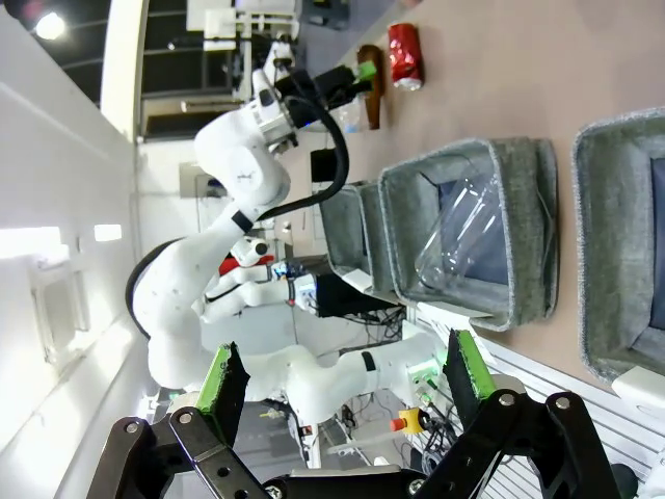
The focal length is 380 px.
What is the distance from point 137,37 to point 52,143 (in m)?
2.465

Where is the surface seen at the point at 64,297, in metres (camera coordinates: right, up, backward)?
(-2.052, -0.316, -2.390)

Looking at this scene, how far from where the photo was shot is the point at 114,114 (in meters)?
4.021

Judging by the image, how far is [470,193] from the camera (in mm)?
548

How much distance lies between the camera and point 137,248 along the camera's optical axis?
14.882 feet

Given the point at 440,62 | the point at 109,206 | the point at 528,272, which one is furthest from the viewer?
the point at 109,206

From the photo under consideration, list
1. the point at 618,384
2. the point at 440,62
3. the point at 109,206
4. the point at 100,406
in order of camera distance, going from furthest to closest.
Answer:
the point at 109,206
the point at 100,406
the point at 440,62
the point at 618,384

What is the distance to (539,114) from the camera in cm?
40.0

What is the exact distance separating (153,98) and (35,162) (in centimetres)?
281.2

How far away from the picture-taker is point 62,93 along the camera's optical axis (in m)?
2.425

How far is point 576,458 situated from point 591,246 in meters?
0.277

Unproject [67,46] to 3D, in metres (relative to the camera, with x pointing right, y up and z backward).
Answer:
(-3.398, 2.688, -3.440)

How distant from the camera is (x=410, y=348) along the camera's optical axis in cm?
93.3

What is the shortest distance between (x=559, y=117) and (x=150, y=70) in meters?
5.223

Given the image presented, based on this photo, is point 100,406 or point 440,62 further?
point 100,406

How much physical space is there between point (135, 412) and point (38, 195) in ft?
8.072

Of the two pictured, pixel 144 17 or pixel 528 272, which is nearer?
pixel 528 272

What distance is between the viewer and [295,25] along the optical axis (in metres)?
3.908

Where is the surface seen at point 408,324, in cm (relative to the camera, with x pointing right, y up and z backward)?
(21.6, -19.4, -105.3)

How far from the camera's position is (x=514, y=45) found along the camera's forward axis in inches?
16.05

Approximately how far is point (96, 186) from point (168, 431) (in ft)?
13.178

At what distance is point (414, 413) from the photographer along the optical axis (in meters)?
0.981

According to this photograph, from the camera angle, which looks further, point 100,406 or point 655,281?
point 100,406
